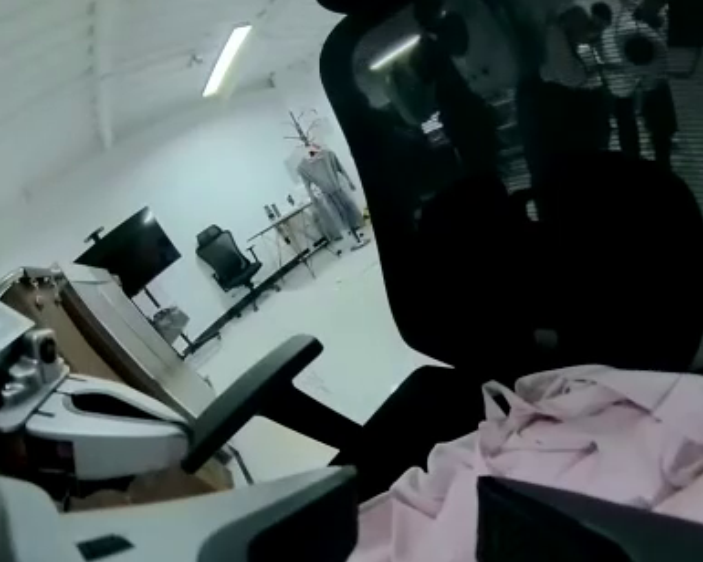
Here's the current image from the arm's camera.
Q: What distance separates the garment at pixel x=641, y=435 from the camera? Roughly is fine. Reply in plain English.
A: The garment at pixel x=641, y=435 sits about 13 cm away.
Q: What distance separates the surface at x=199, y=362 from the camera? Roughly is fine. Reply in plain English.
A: The surface at x=199, y=362 sits about 277 cm away.
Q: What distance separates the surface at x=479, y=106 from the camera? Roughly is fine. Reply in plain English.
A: The surface at x=479, y=106 sits about 24 cm away.
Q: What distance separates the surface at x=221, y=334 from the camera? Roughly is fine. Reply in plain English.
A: The surface at x=221, y=334 sits about 313 cm away.
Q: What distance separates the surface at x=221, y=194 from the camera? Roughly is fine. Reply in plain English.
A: The surface at x=221, y=194 sits about 334 cm away.
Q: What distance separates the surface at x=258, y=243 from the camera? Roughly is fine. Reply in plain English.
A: The surface at x=258, y=243 sits about 351 cm away.
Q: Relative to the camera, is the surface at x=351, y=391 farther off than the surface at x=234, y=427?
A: yes
